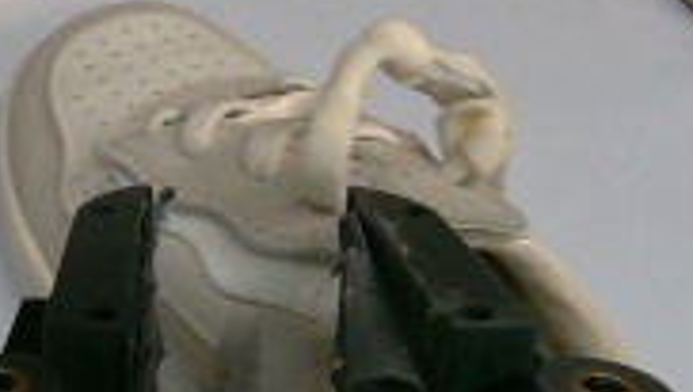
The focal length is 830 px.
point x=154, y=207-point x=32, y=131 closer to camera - Point x=154, y=207
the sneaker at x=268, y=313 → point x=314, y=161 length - 20 millimetres
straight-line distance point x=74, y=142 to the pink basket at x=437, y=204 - Not in frame
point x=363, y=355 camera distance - 81 millimetres
